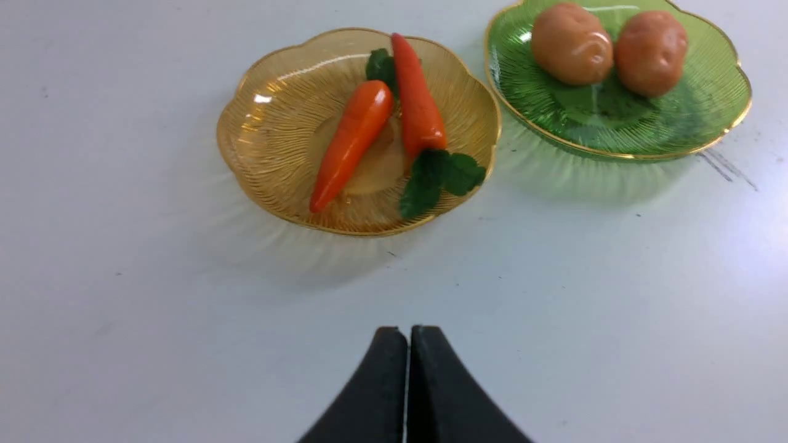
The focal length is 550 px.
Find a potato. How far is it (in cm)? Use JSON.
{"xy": [570, 39], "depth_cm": 51.6}
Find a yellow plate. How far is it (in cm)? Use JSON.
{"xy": [283, 111], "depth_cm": 52.9}
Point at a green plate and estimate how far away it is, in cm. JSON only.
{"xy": [598, 120], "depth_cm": 53.9}
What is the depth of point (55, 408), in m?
0.391
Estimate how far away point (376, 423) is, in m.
0.078
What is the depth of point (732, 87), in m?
0.525
